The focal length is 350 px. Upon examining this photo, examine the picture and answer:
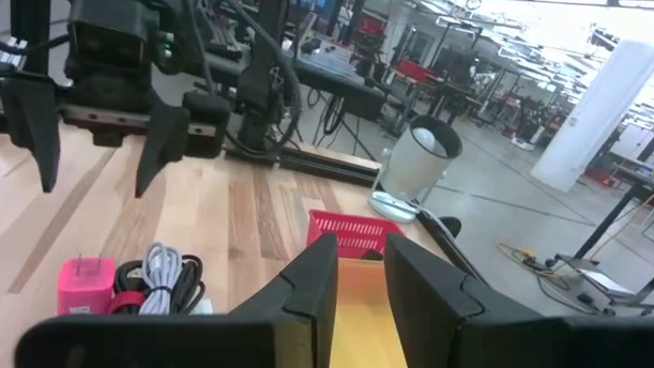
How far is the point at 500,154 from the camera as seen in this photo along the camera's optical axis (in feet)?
15.51

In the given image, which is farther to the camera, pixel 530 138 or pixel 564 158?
pixel 530 138

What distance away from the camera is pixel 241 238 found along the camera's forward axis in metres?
0.48

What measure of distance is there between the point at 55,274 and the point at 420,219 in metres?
0.61

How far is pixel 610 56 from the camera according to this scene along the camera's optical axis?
382.1 centimetres

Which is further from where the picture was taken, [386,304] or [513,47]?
[513,47]

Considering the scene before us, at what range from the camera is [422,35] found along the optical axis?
472.4cm

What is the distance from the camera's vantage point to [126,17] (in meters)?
0.26

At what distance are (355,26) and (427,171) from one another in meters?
1.09

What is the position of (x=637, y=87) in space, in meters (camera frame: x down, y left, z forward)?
(-1.038, -3.325, 3.670)

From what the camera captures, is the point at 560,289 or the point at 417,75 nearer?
the point at 560,289

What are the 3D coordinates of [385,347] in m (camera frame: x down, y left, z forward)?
(0.188, -0.068, 0.397)

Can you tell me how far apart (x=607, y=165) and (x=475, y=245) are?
8.566ft

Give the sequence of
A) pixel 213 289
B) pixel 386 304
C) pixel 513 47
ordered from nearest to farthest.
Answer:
pixel 213 289 → pixel 386 304 → pixel 513 47

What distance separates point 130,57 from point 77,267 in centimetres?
16.6

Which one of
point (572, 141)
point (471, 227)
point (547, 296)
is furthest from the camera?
point (572, 141)

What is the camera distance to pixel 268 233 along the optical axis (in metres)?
0.51

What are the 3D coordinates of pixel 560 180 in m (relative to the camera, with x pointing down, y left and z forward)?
(-0.046, -2.882, 4.240)

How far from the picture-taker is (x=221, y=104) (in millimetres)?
309

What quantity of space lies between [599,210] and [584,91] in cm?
141.8

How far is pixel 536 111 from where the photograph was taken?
449.0 cm

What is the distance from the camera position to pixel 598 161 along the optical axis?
13.641 ft

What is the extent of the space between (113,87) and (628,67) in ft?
16.35
